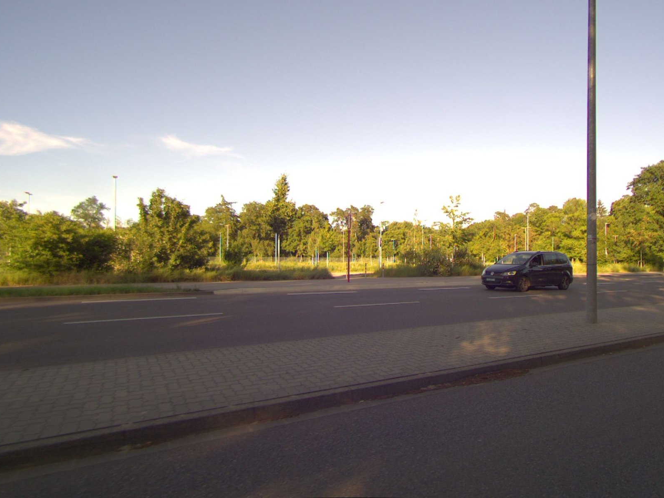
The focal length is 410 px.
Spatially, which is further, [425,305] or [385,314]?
[425,305]

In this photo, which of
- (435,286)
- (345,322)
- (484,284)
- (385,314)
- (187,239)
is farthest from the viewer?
(187,239)

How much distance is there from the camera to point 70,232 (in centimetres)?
1906

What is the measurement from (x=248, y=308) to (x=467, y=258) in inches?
1065

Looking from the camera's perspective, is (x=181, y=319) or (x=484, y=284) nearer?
(x=181, y=319)

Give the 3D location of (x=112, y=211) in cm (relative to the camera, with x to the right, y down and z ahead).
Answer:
(-1996, -328, 3864)

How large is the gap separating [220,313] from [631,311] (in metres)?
9.18

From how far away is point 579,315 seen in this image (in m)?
8.12

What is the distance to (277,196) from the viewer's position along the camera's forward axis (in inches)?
1000

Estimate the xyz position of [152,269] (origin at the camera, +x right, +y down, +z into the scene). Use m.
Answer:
(-8.53, 0.95, 20.00)

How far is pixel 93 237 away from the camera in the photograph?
820 inches

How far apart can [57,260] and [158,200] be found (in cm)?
552

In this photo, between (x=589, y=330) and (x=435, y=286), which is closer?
(x=589, y=330)

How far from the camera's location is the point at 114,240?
20.6 metres

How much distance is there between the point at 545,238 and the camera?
2656 inches

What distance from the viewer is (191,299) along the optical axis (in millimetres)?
11096

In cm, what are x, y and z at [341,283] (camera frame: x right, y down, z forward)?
(41, 134, 1661)

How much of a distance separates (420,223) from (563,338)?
49421 mm

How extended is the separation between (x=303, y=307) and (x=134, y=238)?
569 inches

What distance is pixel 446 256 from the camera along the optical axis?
34.8m

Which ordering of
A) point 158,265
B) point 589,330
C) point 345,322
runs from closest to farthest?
point 589,330 → point 345,322 → point 158,265

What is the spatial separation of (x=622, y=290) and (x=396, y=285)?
880 cm

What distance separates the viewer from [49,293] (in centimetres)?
1188
